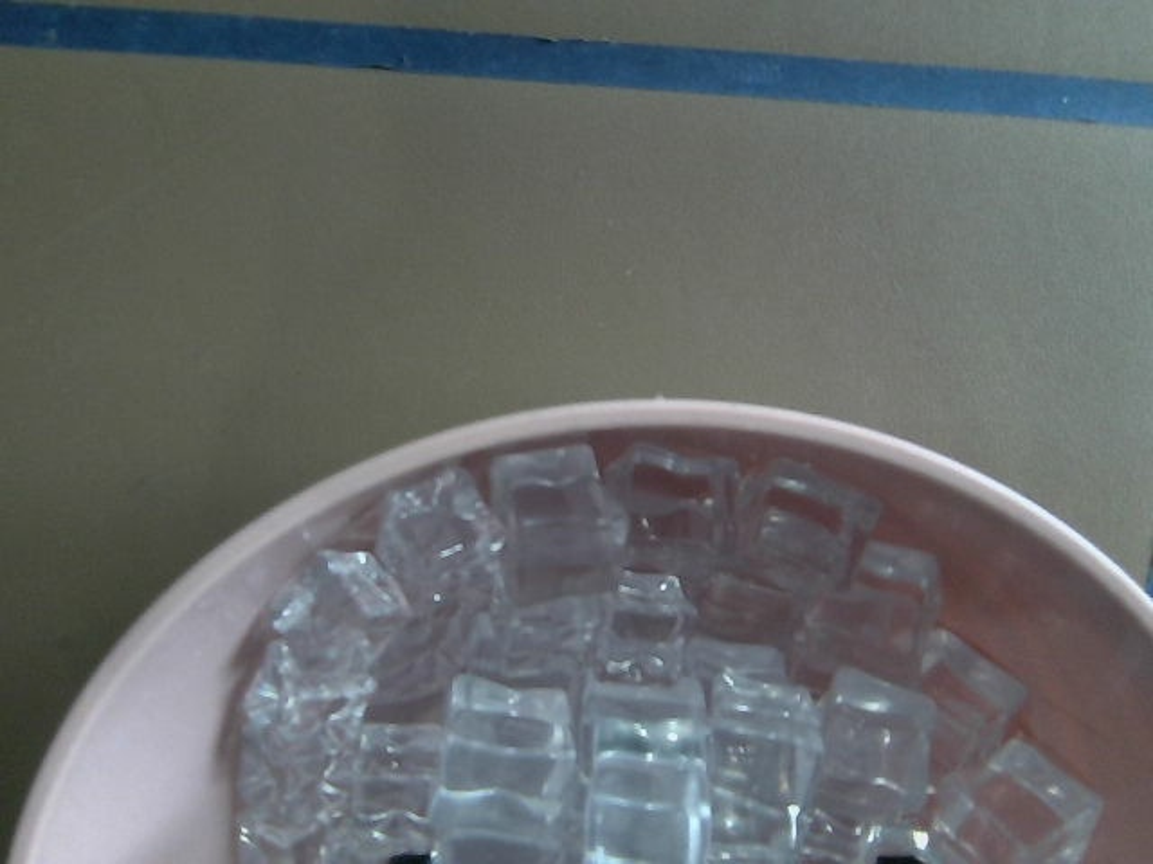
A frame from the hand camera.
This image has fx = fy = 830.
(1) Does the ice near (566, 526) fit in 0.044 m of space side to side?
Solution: yes
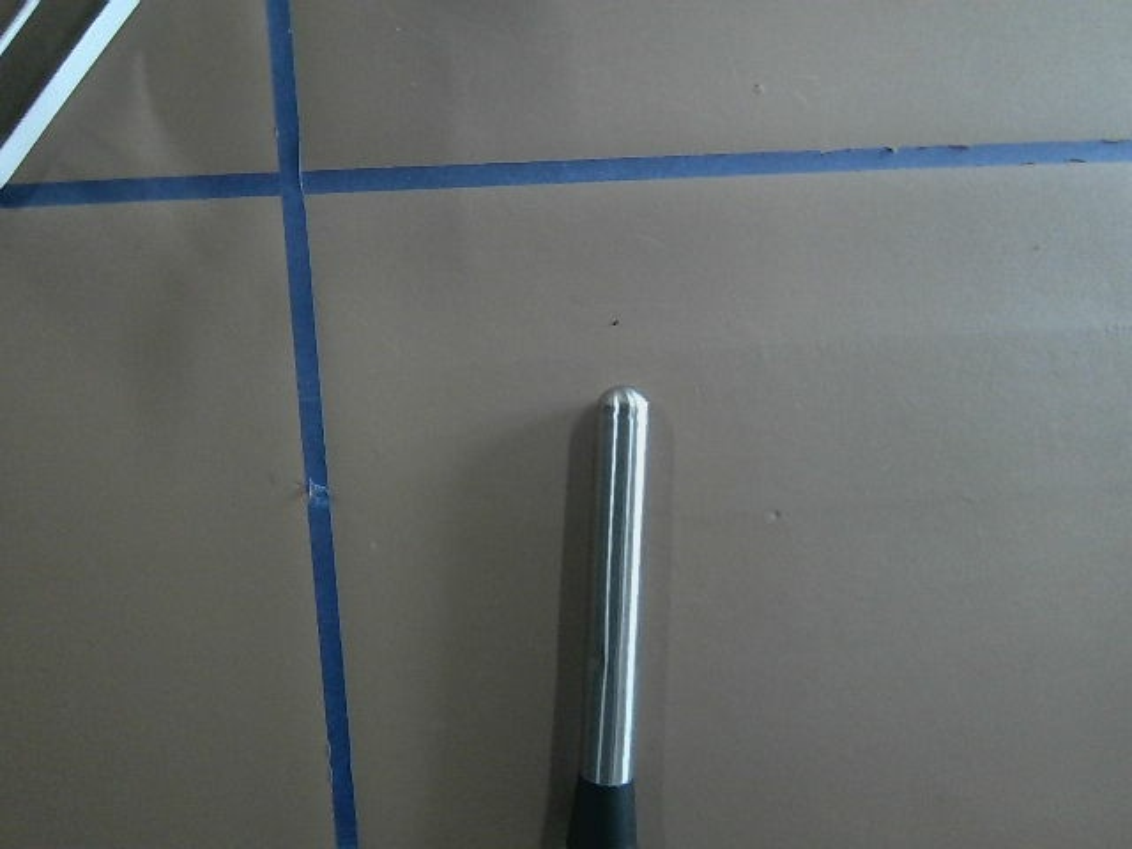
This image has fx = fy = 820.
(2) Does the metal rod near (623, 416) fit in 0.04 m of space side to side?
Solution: yes
